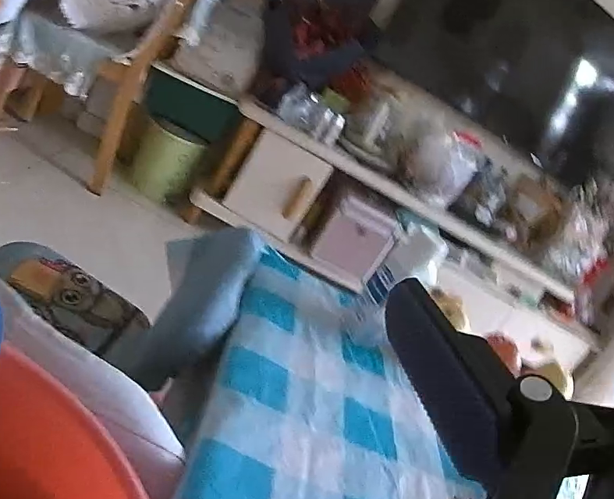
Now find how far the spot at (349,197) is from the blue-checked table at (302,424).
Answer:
Roughly 1.18 m
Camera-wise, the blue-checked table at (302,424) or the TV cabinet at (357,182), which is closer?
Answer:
The blue-checked table
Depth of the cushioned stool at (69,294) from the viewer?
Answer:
Roughly 0.58 m
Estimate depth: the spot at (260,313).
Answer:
Roughly 0.46 m
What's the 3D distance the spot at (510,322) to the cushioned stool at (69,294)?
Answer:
Roughly 1.59 m
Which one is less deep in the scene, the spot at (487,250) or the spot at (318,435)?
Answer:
The spot at (318,435)
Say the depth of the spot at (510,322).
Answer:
Roughly 1.71 m
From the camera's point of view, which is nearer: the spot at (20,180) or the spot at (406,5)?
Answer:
The spot at (20,180)
